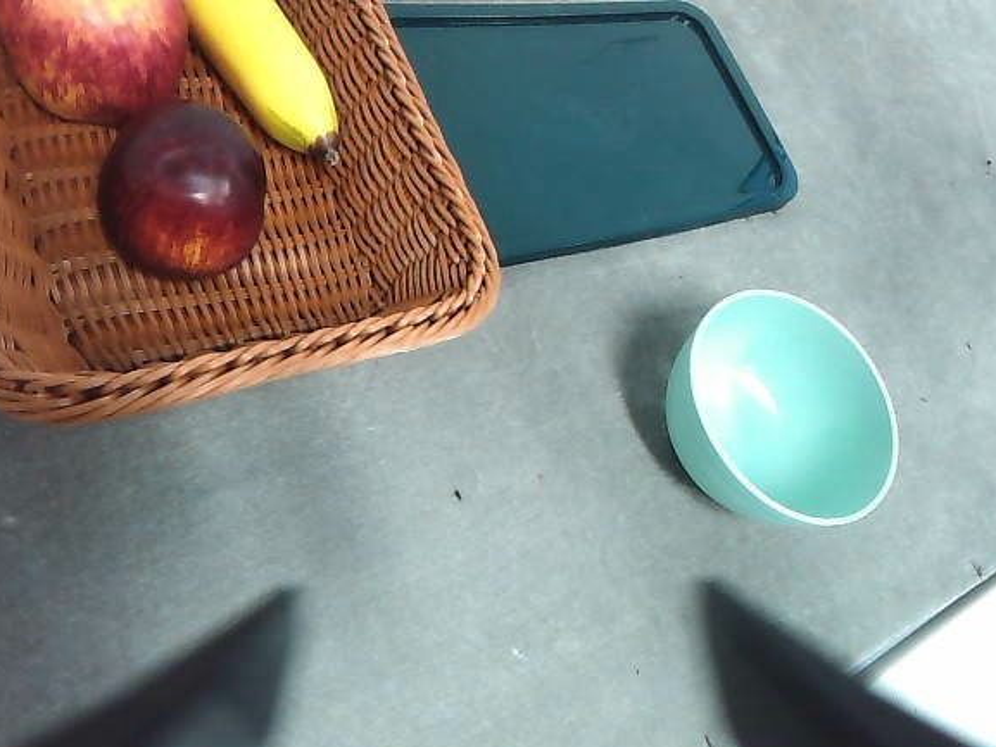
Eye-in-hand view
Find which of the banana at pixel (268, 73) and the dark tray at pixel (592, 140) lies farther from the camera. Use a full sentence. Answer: Comparing the dark tray at pixel (592, 140) and the banana at pixel (268, 73), the more distant object is the dark tray.
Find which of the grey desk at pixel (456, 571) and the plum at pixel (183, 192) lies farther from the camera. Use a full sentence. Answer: Comparing the plum at pixel (183, 192) and the grey desk at pixel (456, 571), the more distant object is the grey desk.
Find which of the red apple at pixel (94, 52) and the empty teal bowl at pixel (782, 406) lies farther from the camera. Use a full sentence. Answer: Comparing the empty teal bowl at pixel (782, 406) and the red apple at pixel (94, 52), the more distant object is the empty teal bowl.
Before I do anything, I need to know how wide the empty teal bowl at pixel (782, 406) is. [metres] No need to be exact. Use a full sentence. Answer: Edge to edge, the empty teal bowl at pixel (782, 406) spans 0.12 m.
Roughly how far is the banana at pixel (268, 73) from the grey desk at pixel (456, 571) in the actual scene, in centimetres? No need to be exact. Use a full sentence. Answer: The banana at pixel (268, 73) and the grey desk at pixel (456, 571) sit about 23 cm from each other.
